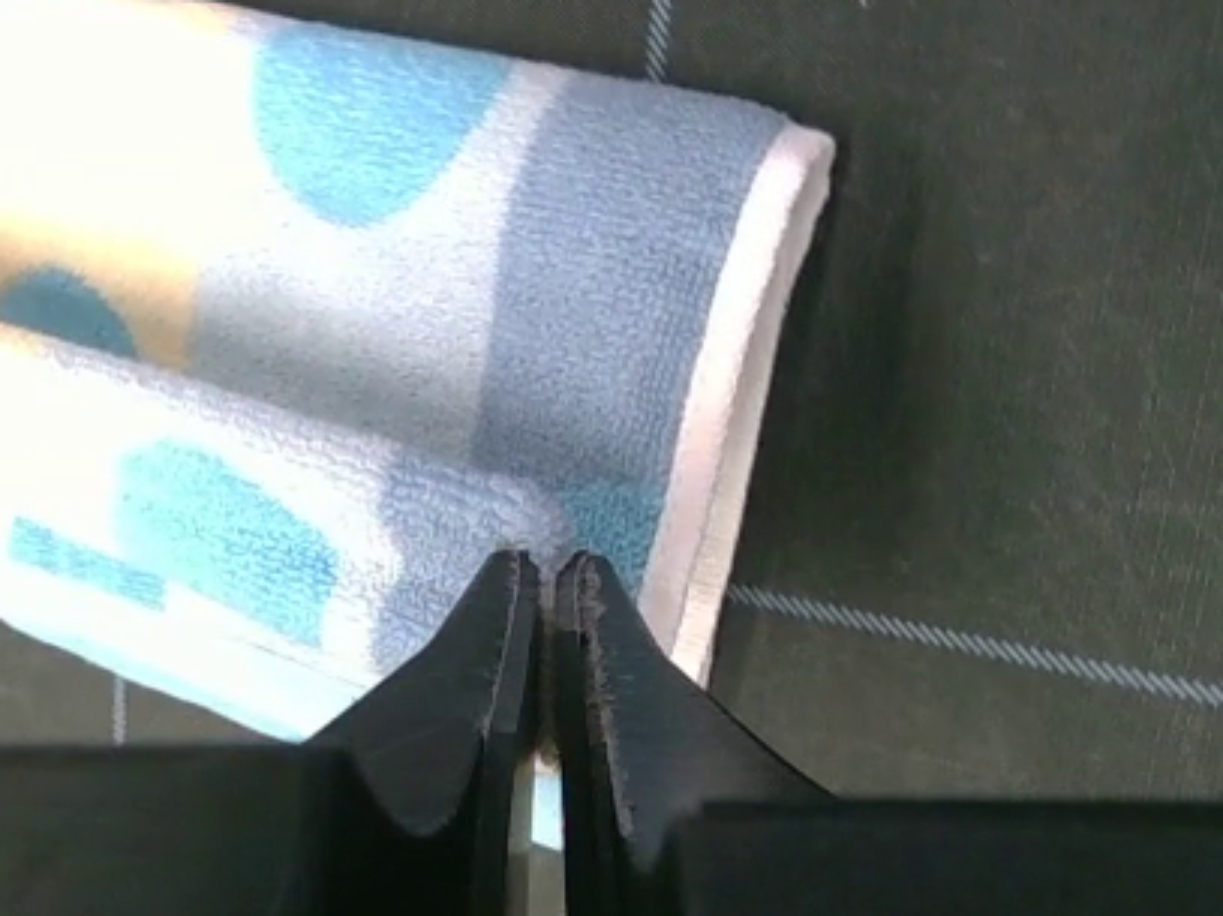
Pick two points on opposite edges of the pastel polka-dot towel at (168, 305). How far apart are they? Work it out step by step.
Actual span ≈ 12.4 cm
Edges: (100, 660), (226, 6)
Span in pixels = √((226 - 100)² + (660 - 6)²) = 666 px
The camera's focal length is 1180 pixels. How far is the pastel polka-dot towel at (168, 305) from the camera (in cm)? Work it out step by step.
Distance = focal length · actual span / span in pixels = 1180 · 12.4 / 666 = 22.0 cm
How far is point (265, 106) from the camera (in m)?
0.192
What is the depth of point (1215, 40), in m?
0.155
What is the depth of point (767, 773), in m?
0.082
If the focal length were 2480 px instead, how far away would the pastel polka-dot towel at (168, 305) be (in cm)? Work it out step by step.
Distance = focal length · actual span / span in pixels = 2480 · 12.4 / 666 = 46.2 cm
